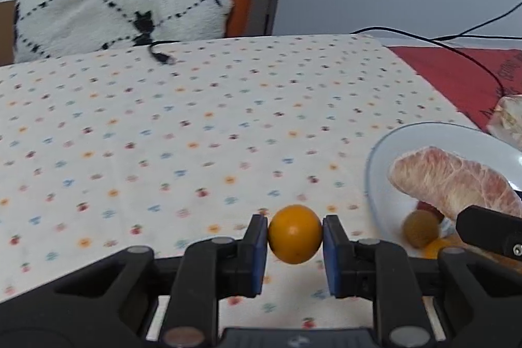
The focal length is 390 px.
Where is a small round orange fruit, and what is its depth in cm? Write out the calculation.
Location: (295, 234)
Opposite edges: (295, 205), (295, 264)
Size in pixels = 264 - 205 = 59 px
True size: about 2.4 cm
Depth = focal length * true size / size in pixels = 390 * 2.4 / 59 = 15.9 cm
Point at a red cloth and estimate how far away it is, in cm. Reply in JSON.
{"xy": [473, 77], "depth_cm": 54.4}
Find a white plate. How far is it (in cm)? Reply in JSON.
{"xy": [498, 150], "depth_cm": 32.9}
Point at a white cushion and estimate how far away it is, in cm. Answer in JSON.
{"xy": [120, 20], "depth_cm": 68.2}
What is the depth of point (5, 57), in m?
1.201
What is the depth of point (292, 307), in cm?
21.3
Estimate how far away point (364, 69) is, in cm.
48.5
